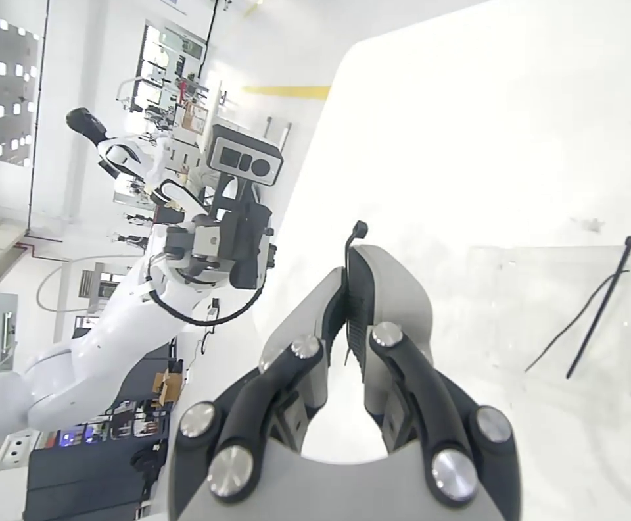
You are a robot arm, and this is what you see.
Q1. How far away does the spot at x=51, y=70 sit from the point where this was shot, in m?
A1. 5.723 m.

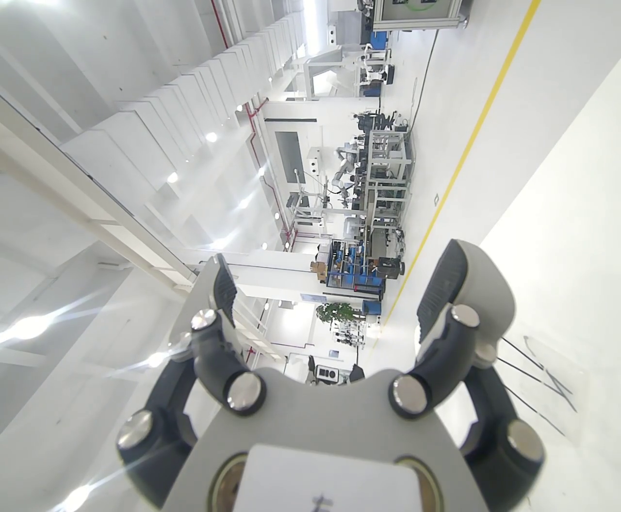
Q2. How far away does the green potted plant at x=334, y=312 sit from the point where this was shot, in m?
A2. 6.028 m.

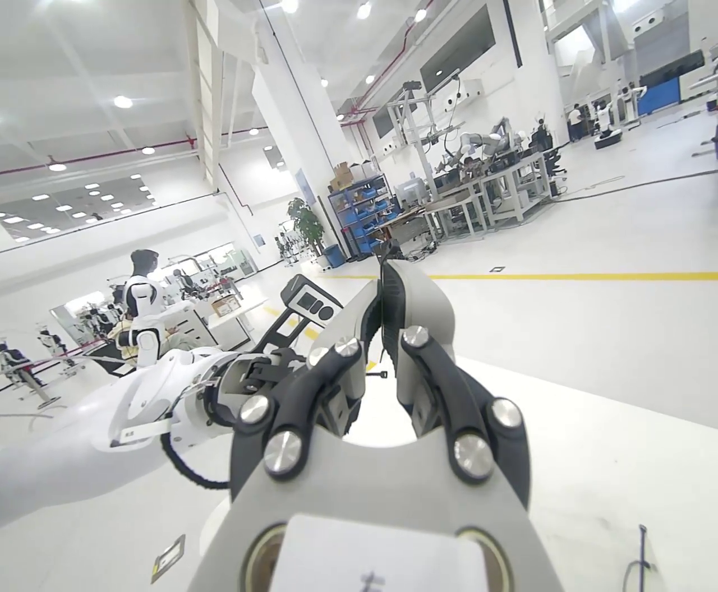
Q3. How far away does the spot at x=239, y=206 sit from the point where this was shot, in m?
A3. 6.959 m.

